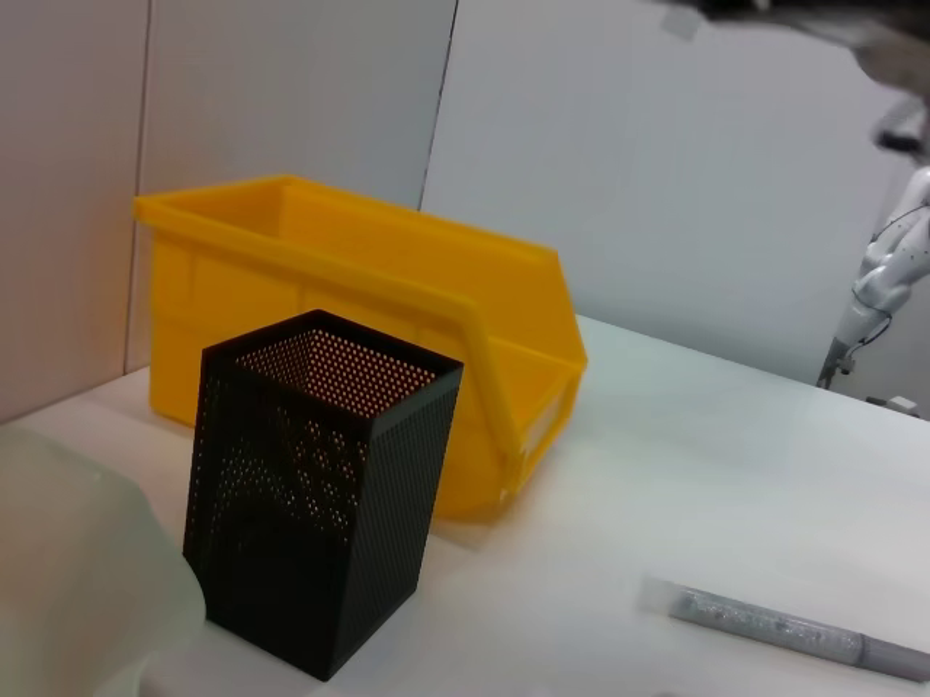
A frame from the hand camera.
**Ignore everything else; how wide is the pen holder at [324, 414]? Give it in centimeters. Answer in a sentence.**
The physical width of the pen holder at [324, 414] comes out to 9.7 cm.

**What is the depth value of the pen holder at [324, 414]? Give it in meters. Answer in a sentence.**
Measured from the camera, the pen holder at [324, 414] is 0.295 m away.

